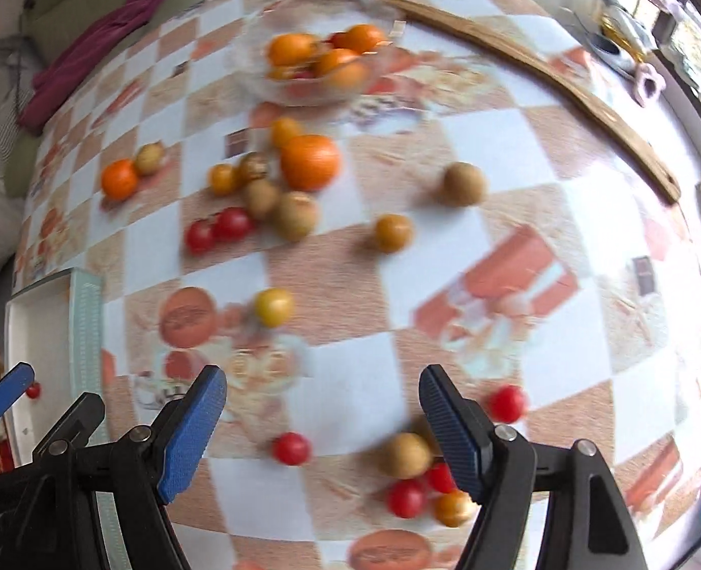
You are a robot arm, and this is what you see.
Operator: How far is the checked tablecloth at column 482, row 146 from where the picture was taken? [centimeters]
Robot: I'd say 17.7cm.
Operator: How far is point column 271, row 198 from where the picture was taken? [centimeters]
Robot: I'd say 17.3cm.
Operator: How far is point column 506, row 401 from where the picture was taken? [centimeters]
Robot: I'd say 13.7cm.
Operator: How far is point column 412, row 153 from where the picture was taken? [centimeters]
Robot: I'd say 18.4cm.
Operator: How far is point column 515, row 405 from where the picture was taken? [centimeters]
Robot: I'd say 13.4cm.
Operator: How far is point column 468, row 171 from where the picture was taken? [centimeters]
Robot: I'd say 15.2cm.
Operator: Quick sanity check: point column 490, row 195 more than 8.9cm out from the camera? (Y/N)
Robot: Y
